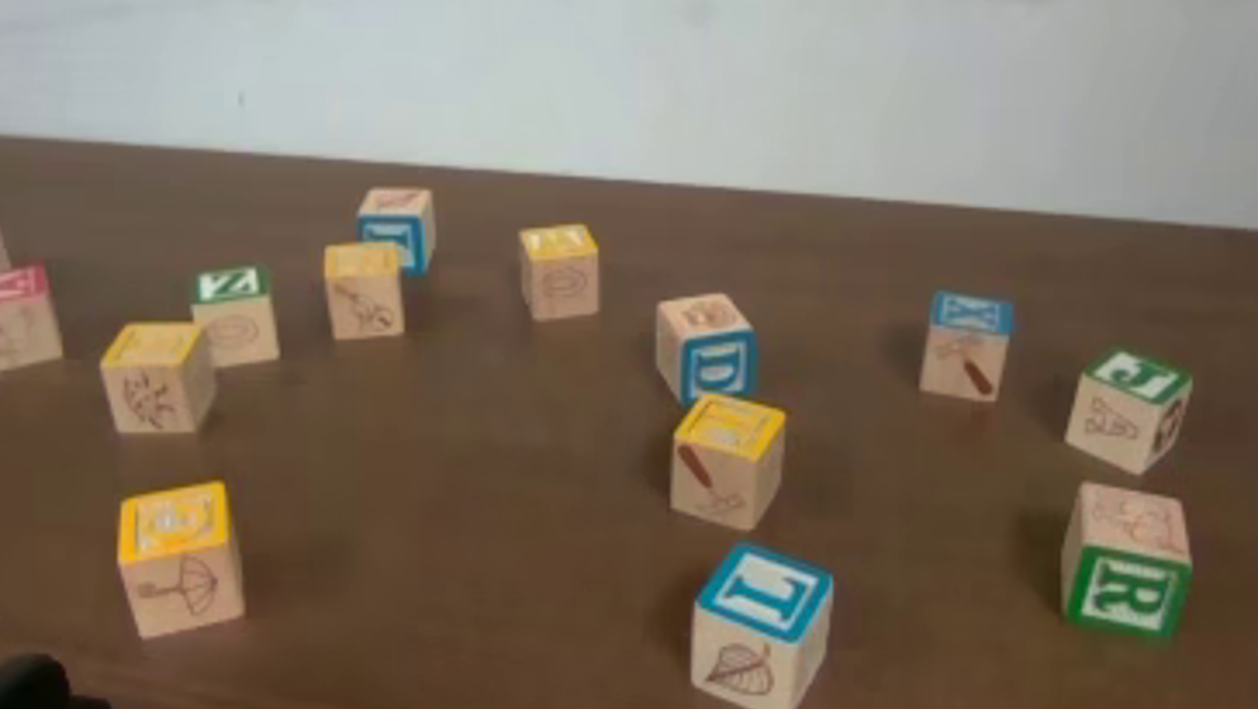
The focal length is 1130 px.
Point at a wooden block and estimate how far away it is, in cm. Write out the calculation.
Location: (765, 596)
Edges: (733, 700), (788, 558)
Apparent span = √((788 - 733)² + (700 - 558)²) = 152 px
Real span ≈ 4.1 cm
Distance from the camera = focal length × real span / apparent span = 1130 × 4.1 / 152 = 30.5 cm
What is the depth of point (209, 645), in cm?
33.0
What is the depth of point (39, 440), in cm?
41.8
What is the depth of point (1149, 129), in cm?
57.7
